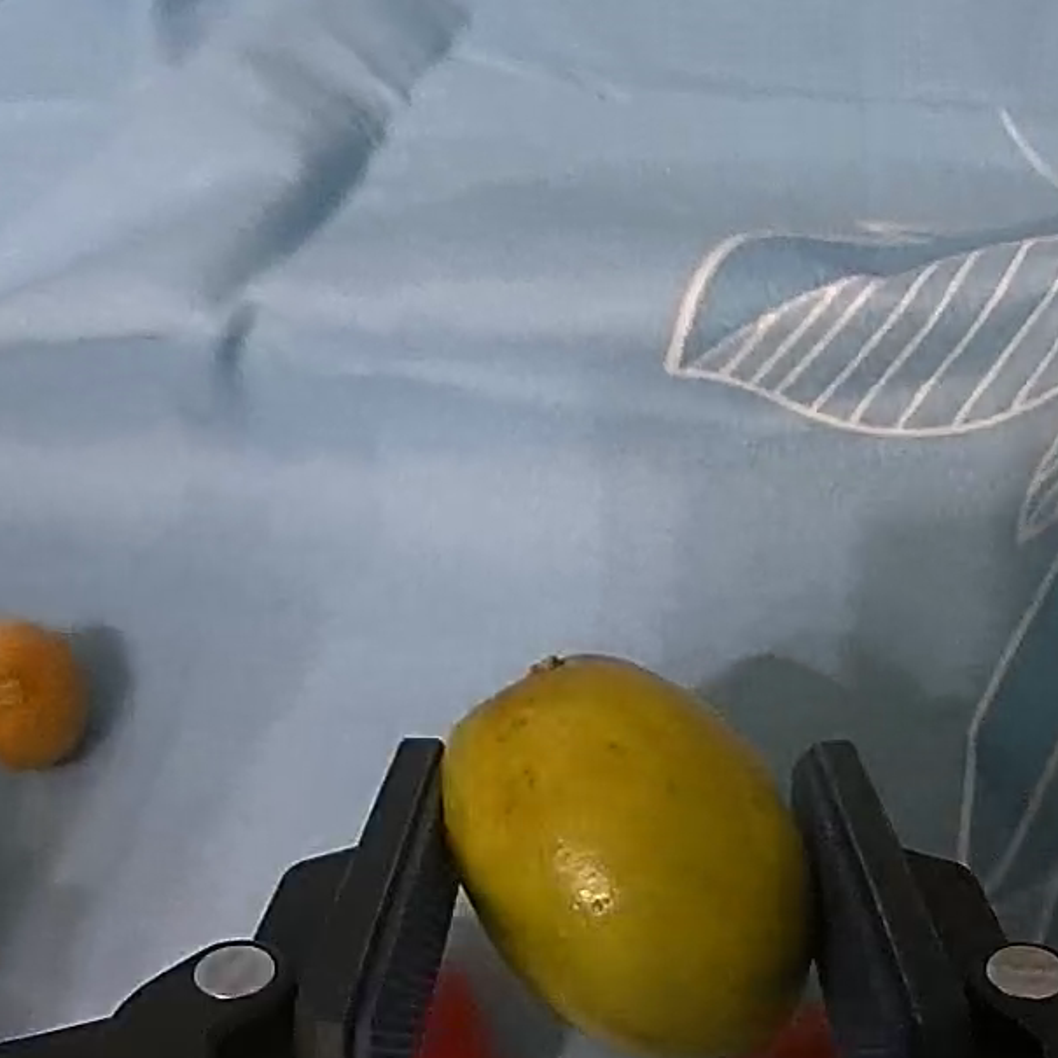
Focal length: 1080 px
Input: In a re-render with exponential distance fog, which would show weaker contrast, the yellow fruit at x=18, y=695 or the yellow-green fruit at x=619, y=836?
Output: the yellow fruit
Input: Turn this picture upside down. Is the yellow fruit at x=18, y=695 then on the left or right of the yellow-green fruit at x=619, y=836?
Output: right
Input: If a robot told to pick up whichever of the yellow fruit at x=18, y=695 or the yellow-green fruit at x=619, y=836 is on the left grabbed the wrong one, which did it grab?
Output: the yellow-green fruit
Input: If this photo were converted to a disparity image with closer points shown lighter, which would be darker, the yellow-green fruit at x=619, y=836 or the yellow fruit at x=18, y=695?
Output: the yellow fruit
